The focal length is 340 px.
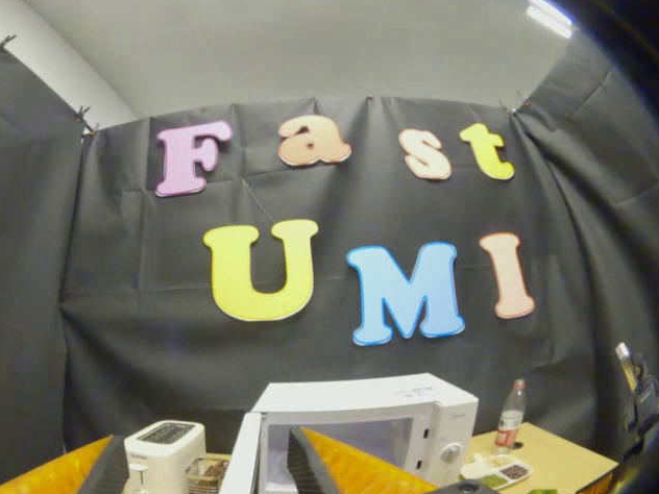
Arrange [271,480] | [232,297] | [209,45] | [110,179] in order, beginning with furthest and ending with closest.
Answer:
[209,45], [110,179], [232,297], [271,480]

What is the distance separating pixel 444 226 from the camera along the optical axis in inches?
44.59

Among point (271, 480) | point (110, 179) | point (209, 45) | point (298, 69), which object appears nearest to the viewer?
point (271, 480)

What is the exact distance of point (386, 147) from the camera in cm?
123.1

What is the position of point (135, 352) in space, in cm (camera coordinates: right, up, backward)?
(-56.6, -36.2, -82.2)

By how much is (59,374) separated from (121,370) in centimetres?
22.0

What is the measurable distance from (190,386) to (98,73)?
2857mm

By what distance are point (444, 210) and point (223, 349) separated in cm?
91.5

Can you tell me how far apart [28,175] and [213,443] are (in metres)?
1.178

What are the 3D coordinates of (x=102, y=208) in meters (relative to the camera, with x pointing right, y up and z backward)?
(-0.798, 0.183, -0.995)

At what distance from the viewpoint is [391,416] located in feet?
1.746

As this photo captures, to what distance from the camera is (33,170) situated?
78.0 centimetres

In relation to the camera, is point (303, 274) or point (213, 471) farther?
point (303, 274)

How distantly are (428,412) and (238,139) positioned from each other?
3.848 feet

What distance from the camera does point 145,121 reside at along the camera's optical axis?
1213 mm

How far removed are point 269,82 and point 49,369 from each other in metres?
2.680

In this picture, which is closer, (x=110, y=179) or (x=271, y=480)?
(x=271, y=480)

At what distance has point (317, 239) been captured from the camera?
1.053m

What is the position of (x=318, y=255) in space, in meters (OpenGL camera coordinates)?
(-0.034, -0.031, -1.032)

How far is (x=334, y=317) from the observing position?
96.7 cm

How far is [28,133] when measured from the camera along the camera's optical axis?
2.505 feet

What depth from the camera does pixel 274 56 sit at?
2.223m

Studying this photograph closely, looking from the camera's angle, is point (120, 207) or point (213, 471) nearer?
point (213, 471)
